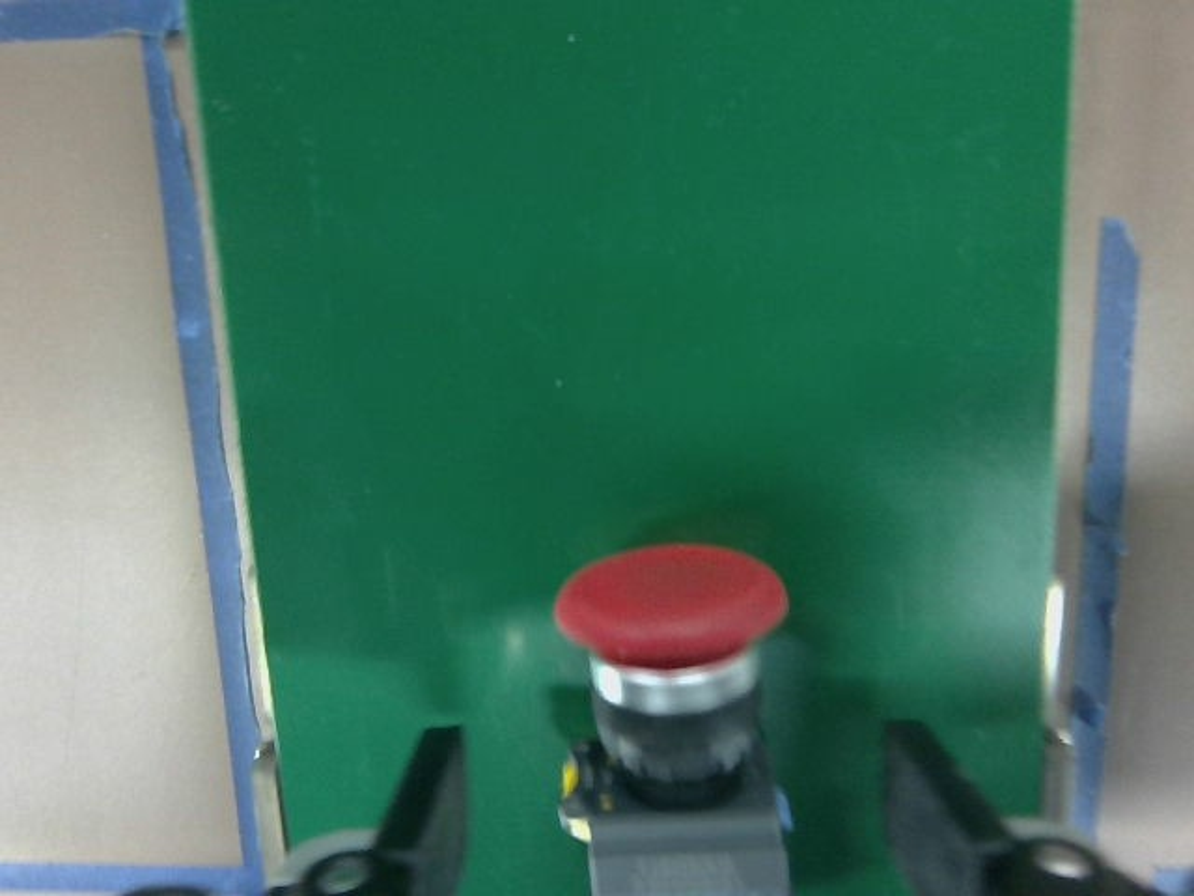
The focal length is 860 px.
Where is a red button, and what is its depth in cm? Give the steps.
Location: (668, 605)
Opposite edges: (556, 606), (786, 606)
Apparent size = 786 - 556 = 230 px
Physical size ≈ 3.9 cm
Distance = focal length × physical size / apparent size = 860 × 3.9 / 230 = 14.6 cm
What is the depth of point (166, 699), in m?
0.25
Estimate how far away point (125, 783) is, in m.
0.26
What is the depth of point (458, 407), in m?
0.16
